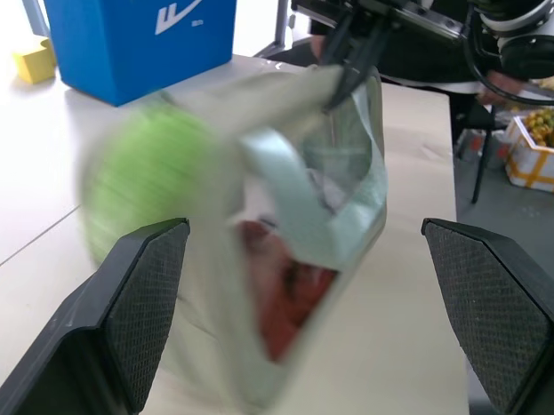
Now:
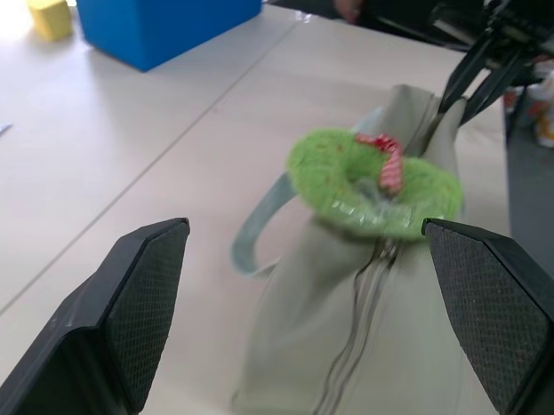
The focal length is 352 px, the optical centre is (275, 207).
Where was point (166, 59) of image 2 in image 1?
[139, 97]
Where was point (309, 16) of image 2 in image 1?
[280, 64]
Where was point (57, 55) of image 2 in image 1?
[36, 94]
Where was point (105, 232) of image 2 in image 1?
[60, 236]
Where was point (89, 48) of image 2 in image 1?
[67, 88]
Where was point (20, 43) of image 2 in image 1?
[2, 86]
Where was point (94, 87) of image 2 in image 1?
[68, 119]
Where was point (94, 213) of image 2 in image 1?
[52, 221]
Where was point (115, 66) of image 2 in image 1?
[89, 102]
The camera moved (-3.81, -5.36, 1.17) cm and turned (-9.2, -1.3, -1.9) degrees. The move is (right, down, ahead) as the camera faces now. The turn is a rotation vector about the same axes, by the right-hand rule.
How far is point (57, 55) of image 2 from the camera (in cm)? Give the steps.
In image 1: (36, 94)
Lens distortion: small
With the camera's turn undone = (36, 94) rotated by (9.2, 1.3, 1.9) degrees = (36, 22)
Shift in y = 22 - 55 = -33 px
Pixels from centre = 22 - 207 = -185 px
Depth = (focal length * move down - pixels from centre * move ahead) / shift = (352 * (-5.36) - (-185) * 1.17) / (-33) = (-1886.72 - (-216.45)) / (-33) = -1670.27 / (-33) = 50.6 cm
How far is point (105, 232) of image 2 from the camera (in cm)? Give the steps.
In image 1: (60, 236)
Lens distortion: small
With the camera's turn undone = (60, 236) rotated by (9.2, 1.3, 1.9) degrees = (71, 172)
Shift in y = 172 - 232 = -60 px
Pixels from centre = 172 - 207 = -35 px
Depth = (focal length * move down - pixels from centre * move ahead) / shift = (352 * (-5.36) - (-35) * 1.17) / (-60) = (-1886.72 - (-40.95)) / (-60) = -1845.77 / (-60) = 30.8 cm
